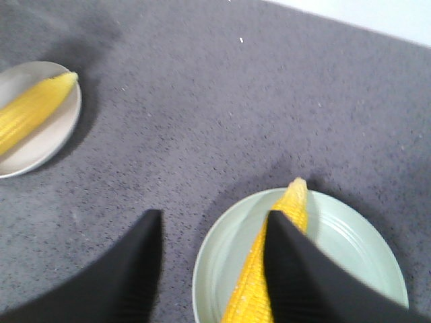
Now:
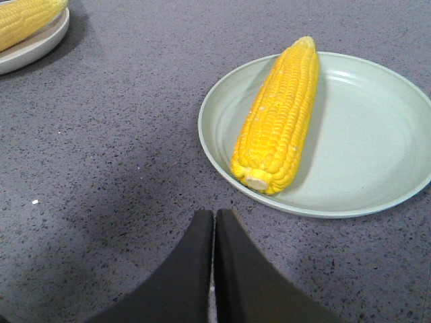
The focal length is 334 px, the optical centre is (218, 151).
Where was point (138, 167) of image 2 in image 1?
hidden
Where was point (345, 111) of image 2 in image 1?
hidden
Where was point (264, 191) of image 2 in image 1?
out of view
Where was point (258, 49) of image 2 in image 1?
[261, 150]
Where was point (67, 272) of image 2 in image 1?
out of view
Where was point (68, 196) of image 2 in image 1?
out of view
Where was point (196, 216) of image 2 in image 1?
on the gripper
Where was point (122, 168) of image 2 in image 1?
hidden
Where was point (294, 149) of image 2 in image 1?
out of view
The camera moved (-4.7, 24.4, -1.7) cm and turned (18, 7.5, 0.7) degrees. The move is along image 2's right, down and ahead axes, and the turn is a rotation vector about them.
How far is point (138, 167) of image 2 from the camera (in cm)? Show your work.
Same point in image 1: hidden, so can't triangulate
Depth by eye ≈ 29.0 cm
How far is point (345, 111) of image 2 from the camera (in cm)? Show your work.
Same point in image 1: hidden, so can't triangulate
Depth by eye ≈ 31.4 cm
